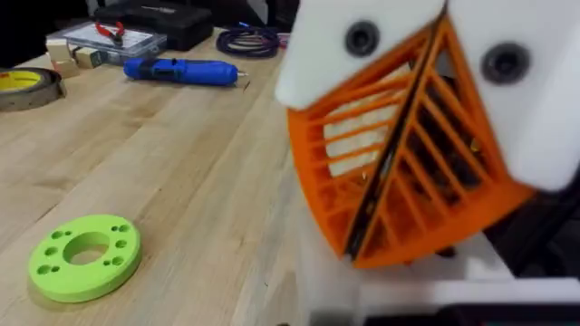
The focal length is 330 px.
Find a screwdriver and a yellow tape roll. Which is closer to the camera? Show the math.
Screwdriver: pixel (182, 71), depth ≈ 60.2 cm
Yellow tape roll: pixel (27, 86), depth ≈ 53.3 cm
Comparison: 53.3 < 60.2
Closer: yellow tape roll
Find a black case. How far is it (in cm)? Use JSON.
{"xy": [149, 14], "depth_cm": 76.3}
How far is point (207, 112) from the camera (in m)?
0.554
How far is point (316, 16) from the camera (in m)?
0.123
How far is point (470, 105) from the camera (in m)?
0.109
